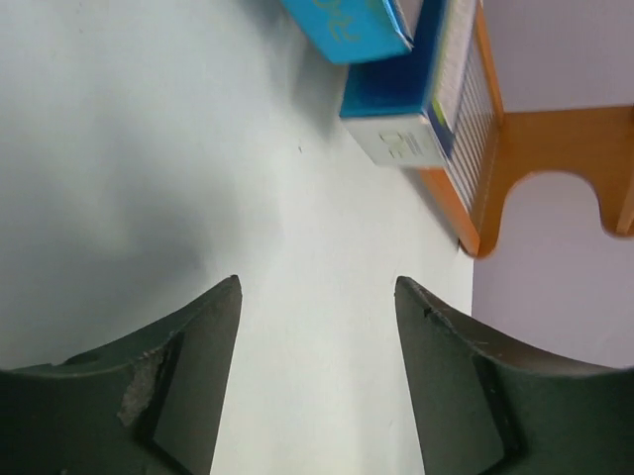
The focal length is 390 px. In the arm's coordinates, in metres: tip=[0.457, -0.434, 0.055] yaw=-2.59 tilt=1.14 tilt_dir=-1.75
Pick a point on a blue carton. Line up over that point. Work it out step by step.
Blue carton: pixel (401, 101)
Where the gripper would land: (252, 272)
Gap right in the picture ≈ 0.030 m
Gap up in the picture ≈ 0.070 m
Picture right, in the arm's axes = (cos(yaw), sin(yaw)) = (cos(-2.59), sin(-2.59)) = (-0.852, -0.524)
Picture up, in the arm's axes = (-sin(yaw), cos(yaw)) = (0.524, -0.852)
Move = gap right · picture right + gap up · picture up = 0.030 · (-0.852, -0.524) + 0.070 · (0.524, -0.852) = (0.011, -0.075) m
Target = tip + move = (0.457, -0.434) + (0.011, -0.075) = (0.468, -0.509) m
Distance to move = √(0.011² + (-0.075)²) = 0.076 m
Lined up already (within 0.02 m)? 0.076 ≥ 0.02, so no
